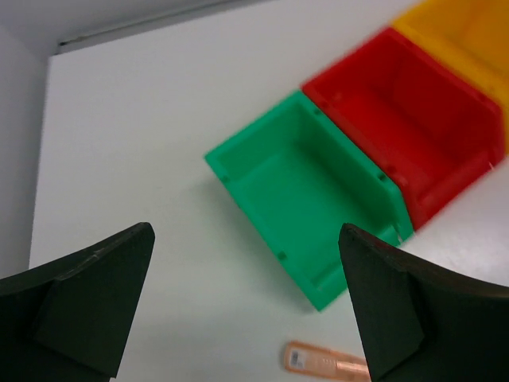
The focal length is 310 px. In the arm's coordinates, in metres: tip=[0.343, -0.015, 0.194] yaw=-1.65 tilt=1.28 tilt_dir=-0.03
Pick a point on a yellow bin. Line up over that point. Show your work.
Yellow bin: at (464, 33)
Going straight down, the gripper lands at: (279, 280)
Gap right in the image ≈ 0.233 m
Gap up in the image ≈ 0.277 m
Image right, in the arm's axes = (cos(yaw), sin(yaw)) = (cos(-1.65), sin(-1.65)) = (-0.079, -0.997)
Image up, in the arm's axes = (-sin(yaw), cos(yaw)) = (0.997, -0.079)
Move = gap right × image right + gap up × image up = 0.233 × (-0.079, -0.997) + 0.277 × (0.997, -0.079) = (0.258, -0.254) m
Goal = tip + move = (0.343, -0.015) + (0.258, -0.254) = (0.601, -0.269) m
Length of the move = √(0.258² + (-0.254)²) = 0.362 m
Lined up already (within 0.02 m)? 0.362 ≥ 0.02, so no
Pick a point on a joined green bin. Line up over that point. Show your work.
Joined green bin: at (292, 171)
Going straight down, the gripper lands at: (279, 280)
Gap right in the image ≈ 0.018 m
Gap up in the image ≈ 0.121 m
Image right, in the arm's axes = (cos(yaw), sin(yaw)) = (cos(-1.65), sin(-1.65)) = (-0.079, -0.997)
Image up, in the arm's axes = (-sin(yaw), cos(yaw)) = (0.997, -0.079)
Move = gap right × image right + gap up × image up = 0.018 × (-0.079, -0.997) + 0.121 × (0.997, -0.079) = (0.119, -0.028) m
Goal = tip + move = (0.343, -0.015) + (0.119, -0.028) = (0.462, -0.043) m
Length of the move = √(0.119² + (-0.028)²) = 0.122 m
Lined up already (within 0.02 m)? 0.122 ≥ 0.02, so no
